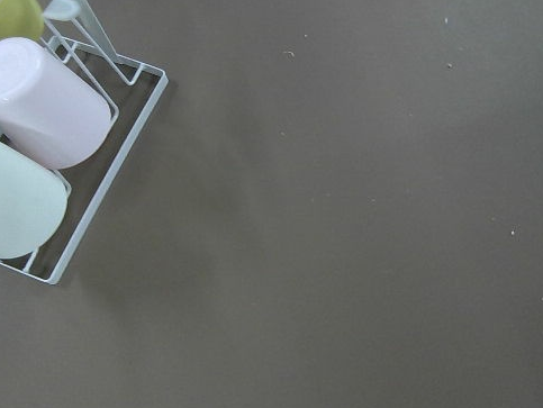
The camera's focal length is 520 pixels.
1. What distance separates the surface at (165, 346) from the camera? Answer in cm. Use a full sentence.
The surface at (165, 346) appears at a camera distance of 44.6 centimetres.
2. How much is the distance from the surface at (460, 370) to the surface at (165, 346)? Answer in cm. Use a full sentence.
In the real scene, the surface at (460, 370) and the surface at (165, 346) are separated by 24.4 centimetres, point to point.
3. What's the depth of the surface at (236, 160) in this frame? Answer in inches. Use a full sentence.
The surface at (236, 160) lies at roughly 19.6 inches from the camera.
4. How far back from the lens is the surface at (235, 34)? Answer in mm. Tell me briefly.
The surface at (235, 34) sits 544 millimetres from the camera.
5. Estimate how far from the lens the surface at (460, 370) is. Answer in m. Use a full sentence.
The range from the camera to the surface at (460, 370) is 0.427 metres.
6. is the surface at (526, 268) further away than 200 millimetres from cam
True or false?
true
